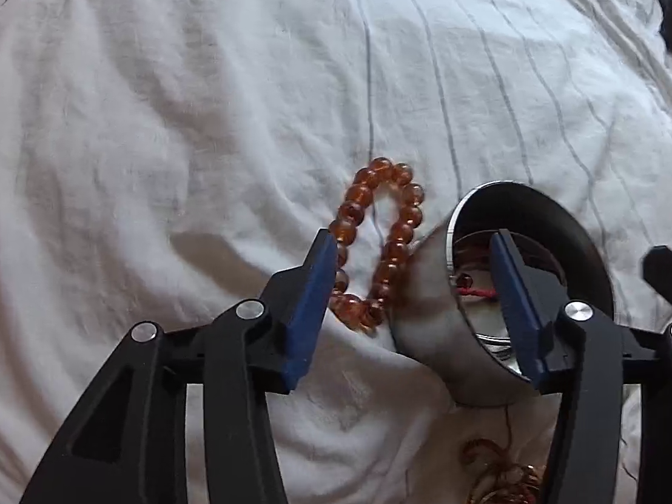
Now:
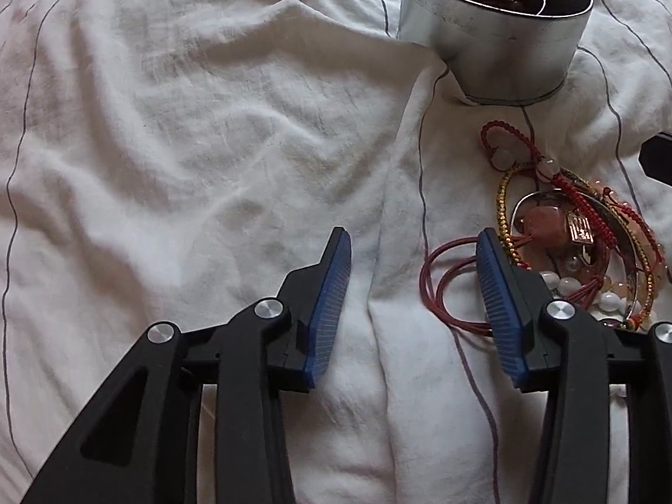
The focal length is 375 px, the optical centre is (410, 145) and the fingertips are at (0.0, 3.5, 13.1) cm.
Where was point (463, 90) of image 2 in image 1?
[454, 400]
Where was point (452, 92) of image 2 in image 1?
[444, 409]
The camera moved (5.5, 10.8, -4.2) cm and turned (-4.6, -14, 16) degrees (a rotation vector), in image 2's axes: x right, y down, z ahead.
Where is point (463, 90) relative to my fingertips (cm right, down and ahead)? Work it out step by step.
In image 1: (454, 400)
Lens distortion: too large to triangulate
Estimated depth ≈ 17.0 cm
Right of the camera = (x − centre x) × depth ÷ focal length = (463 − 410) × 17.0 ÷ 375 = 2.4 cm
Down from the camera = (y − centre y) × depth ÷ focal length = (90 − 145) × 17.0 ÷ 375 = -2.5 cm
Offset = (right, down, depth) − fingertips = (2.4, -2.5, 17.0) − (0.0, 3.5, 13.1) = (2.4, -6.0, 3.9) cm
Between the fingers? no
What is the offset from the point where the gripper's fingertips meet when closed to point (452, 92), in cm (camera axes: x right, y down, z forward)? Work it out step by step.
In image 1: (444, 409)
Lens distortion: too large to triangulate
Estimated depth ≈ 16.3 cm
Right of the camera = (x − centre x) × depth ÷ focal length = (452 − 410) × 16.3 ÷ 375 = 1.8 cm
Down from the camera = (y − centre y) × depth ÷ focal length = (92 − 145) × 16.3 ÷ 375 = -2.3 cm
Offset = (right, down, depth) − fingertips = (1.8, -2.3, 16.3) − (0.0, 3.5, 13.1) = (1.8, -5.8, 3.2) cm
Between the fingers? no
